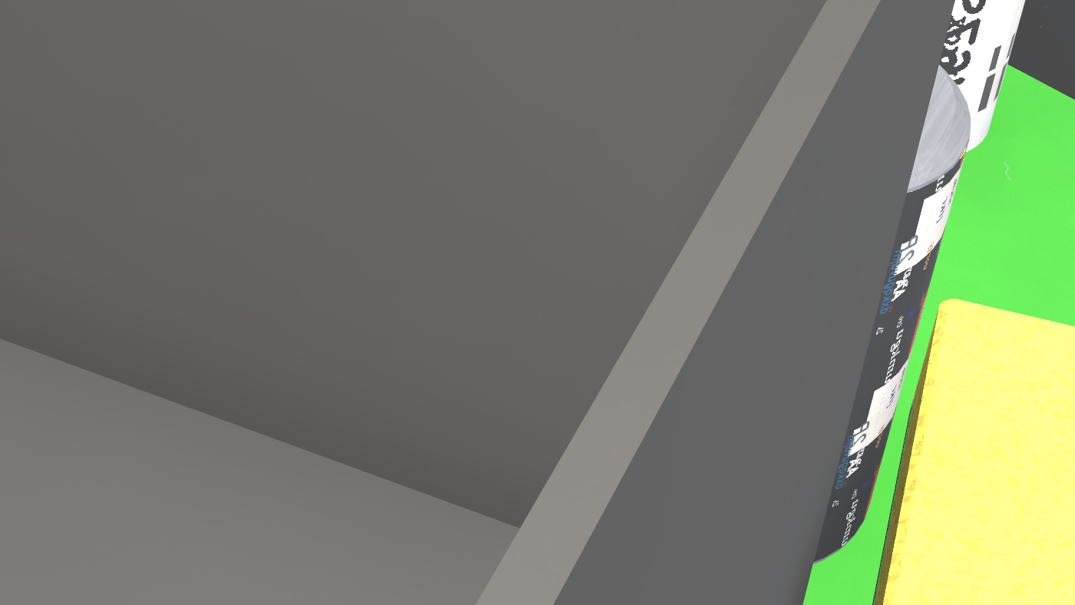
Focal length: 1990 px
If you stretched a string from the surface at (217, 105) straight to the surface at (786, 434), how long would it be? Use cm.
Approx. 17.0cm.

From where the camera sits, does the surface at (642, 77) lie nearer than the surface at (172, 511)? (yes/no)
Yes.

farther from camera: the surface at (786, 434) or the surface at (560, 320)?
The surface at (560, 320).

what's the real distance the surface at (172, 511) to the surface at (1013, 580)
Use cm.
Approx. 19.4cm.

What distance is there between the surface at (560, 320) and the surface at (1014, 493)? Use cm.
Approx. 11.0cm.

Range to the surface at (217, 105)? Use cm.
Approx. 43.1cm.

